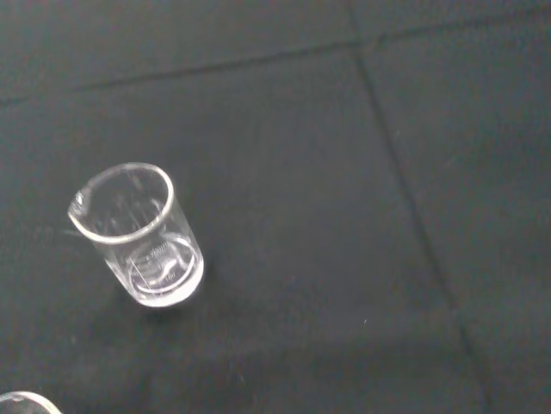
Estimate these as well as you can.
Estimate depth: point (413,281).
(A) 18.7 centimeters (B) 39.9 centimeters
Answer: B
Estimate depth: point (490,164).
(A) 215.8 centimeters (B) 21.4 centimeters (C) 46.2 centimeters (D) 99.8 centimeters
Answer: C
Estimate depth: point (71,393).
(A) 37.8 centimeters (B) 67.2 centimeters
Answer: A
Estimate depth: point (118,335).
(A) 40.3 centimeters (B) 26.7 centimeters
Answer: A
